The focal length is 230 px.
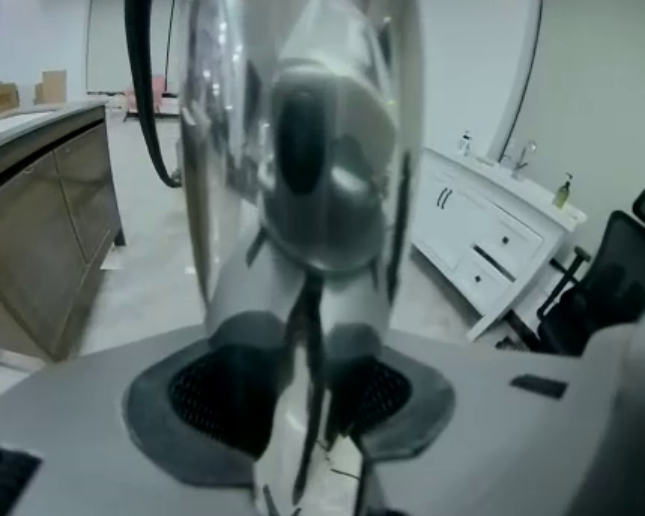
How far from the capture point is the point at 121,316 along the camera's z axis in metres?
0.696

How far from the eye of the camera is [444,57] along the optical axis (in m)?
1.416

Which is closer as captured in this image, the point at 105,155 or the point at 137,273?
the point at 105,155

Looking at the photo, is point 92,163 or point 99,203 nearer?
point 92,163

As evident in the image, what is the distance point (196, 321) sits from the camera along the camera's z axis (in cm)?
83.1

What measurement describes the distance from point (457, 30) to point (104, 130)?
8.337 ft

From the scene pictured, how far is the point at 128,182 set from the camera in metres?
1.377

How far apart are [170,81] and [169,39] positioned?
2.768 ft

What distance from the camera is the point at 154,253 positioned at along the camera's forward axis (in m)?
0.994

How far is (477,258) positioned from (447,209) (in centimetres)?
32.6

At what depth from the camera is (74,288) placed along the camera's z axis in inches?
18.60

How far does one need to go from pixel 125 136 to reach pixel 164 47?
2.220m

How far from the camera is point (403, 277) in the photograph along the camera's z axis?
1.472 meters

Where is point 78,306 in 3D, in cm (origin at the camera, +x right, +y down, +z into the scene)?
(-76.0, 20.5, 49.4)

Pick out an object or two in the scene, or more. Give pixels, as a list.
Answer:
- shiny wand (299, 51)
- black hose (148, 6)

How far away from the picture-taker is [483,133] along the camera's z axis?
1.377 m

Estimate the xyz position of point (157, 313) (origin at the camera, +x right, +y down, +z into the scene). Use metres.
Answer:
(-0.649, 0.256, 0.782)

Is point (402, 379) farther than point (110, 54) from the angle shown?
No
